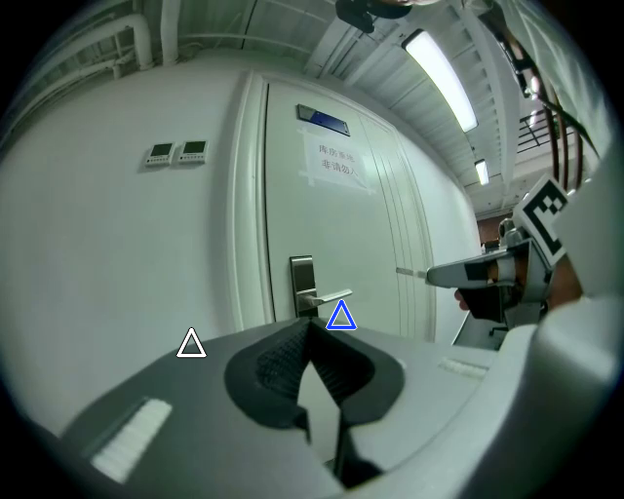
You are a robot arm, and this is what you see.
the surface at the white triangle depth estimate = 265 millimetres.
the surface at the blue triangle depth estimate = 451 millimetres.
